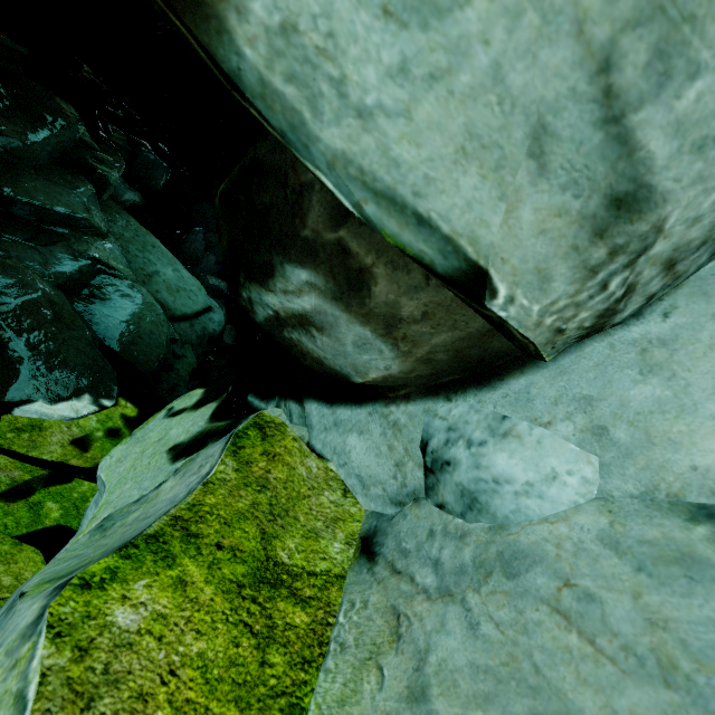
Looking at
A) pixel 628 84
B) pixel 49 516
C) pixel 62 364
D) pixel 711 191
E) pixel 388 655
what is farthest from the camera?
pixel 62 364

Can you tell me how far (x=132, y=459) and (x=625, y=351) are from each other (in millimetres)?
3460

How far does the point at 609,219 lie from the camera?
1.90ft

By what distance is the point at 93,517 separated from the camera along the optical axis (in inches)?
101

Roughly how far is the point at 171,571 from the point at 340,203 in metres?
1.06

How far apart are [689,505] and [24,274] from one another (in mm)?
10930

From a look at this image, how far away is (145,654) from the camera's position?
800 mm

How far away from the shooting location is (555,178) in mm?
551

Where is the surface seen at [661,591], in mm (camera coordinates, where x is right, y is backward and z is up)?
(605, -710, -465)

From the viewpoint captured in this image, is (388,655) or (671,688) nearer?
(671,688)

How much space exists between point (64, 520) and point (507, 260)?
6859 millimetres

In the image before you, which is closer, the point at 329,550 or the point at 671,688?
the point at 671,688

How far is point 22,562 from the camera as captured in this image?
3943 millimetres

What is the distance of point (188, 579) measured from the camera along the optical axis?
38.4 inches

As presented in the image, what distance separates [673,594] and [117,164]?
64.1 ft

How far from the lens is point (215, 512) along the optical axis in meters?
1.18

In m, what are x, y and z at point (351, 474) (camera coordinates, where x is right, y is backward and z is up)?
(-0.03, -1.58, -0.52)

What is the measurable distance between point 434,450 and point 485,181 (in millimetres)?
896

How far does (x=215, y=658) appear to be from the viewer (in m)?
0.87

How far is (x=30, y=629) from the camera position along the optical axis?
76 cm

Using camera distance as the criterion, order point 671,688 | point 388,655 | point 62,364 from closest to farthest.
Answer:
1. point 671,688
2. point 388,655
3. point 62,364

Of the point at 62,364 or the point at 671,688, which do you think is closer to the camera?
the point at 671,688

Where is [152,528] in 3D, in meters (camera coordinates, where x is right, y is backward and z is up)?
(-0.60, -1.05, -0.51)
